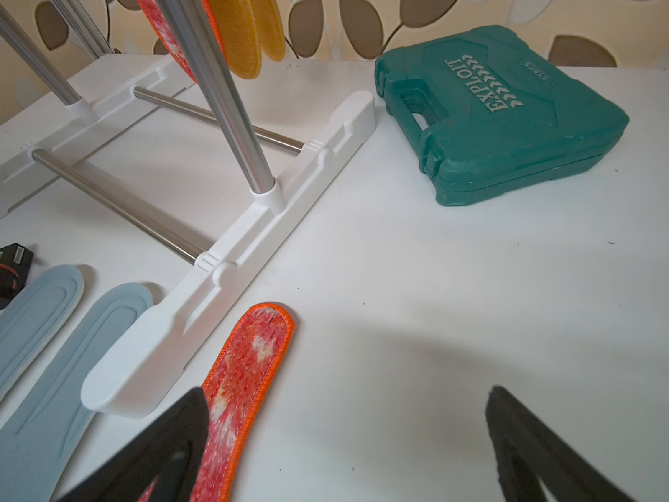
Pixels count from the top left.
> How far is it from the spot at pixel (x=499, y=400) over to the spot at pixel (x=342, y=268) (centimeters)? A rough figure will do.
19
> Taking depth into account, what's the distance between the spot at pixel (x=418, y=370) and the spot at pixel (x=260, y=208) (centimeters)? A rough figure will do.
19
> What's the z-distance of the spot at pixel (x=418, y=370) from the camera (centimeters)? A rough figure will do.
22
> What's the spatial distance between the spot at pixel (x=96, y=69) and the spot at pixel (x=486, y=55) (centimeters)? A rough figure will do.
79
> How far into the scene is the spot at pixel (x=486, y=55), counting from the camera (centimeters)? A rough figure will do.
34
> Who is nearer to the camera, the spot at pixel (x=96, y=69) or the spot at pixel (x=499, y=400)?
spot at pixel (x=499, y=400)
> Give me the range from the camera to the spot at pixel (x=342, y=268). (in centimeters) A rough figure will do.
27
